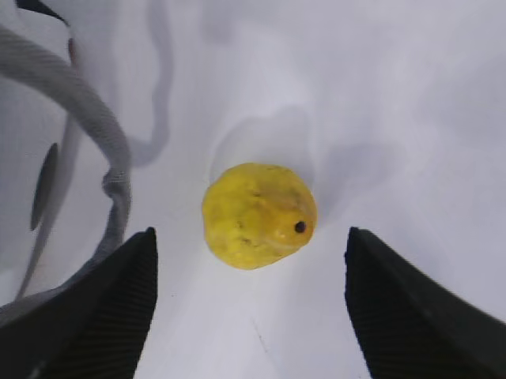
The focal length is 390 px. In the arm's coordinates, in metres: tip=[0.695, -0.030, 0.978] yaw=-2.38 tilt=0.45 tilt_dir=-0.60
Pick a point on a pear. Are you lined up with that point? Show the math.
Pear: at (260, 215)
Spot straight below the gripper: (265, 220)
Offset right in the image: about -0.003 m
Offset up in the image: about 0.001 m
Image right, in the arm's axes = (cos(yaw), sin(yaw)) = (cos(-2.38), sin(-2.38)) = (-0.724, -0.690)
Image up, in the arm's axes = (-sin(yaw), cos(yaw)) = (0.690, -0.724)
Move = offset right * image right + offset up * image up = -0.003 * (-0.724, -0.690) + 0.001 * (0.690, -0.724) = (0.003, 0.001) m
Target = tip + move = (0.695, -0.030) + (0.003, 0.001) = (0.698, -0.029) m
Length of the move = sqrt(0.003^2 + 0.001^2) = 0.003 m
Lined up (within 0.02 m)? 0.003 < 0.02, so yes
